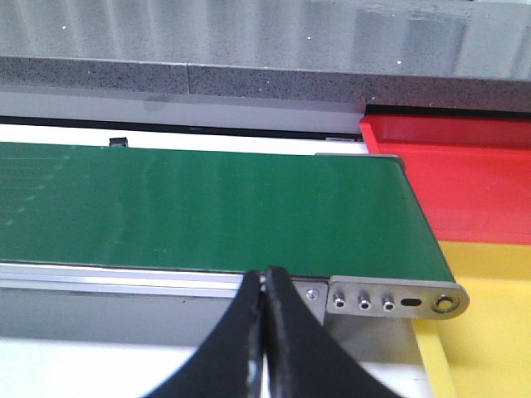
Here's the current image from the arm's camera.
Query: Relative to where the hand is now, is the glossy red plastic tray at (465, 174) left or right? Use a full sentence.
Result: The lateral correction needed for the glossy red plastic tray at (465, 174) is to the right.
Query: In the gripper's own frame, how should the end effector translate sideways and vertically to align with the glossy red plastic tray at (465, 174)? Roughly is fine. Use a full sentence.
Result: Aligning the claw with the glossy red plastic tray at (465, 174) in gripper coordinates takes 23 centimeters to the right and 8 centimeters down.
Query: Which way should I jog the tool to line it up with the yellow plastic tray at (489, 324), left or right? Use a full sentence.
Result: From the hand's current position, the yellow plastic tray at (489, 324) is to the right.
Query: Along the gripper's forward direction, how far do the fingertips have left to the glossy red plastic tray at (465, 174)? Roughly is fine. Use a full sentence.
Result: The approach depth from the fingertips to the glossy red plastic tray at (465, 174) is about 35 centimeters.
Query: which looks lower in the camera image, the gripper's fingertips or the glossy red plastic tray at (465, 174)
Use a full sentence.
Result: The gripper's fingertips are lower in the camera image.
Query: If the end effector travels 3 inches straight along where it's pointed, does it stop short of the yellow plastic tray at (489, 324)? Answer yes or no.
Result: yes
